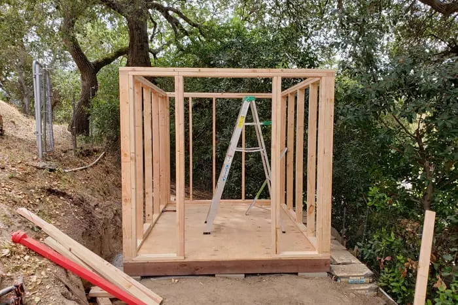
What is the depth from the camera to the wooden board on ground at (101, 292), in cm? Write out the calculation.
Opposite edges: (88, 296), (114, 296)
Actual size parallel to the image plane ≈ 24.2 cm
Size in the image = 114 - 88 = 26 px
Focal length ≈ 310 px
Distance = focal length · actual size / size in the image = 310 · 24.2 / 26 = 288.5 cm
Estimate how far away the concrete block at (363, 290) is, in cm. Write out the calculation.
Opposite edges: (349, 288), (378, 288)
Actual size parallel to the image plane ≈ 30.1 cm
Size in the image = 378 - 349 = 29 px
Distance = focal length · actual size / size in the image = 310 · 30.1 / 29 = 321.8 cm
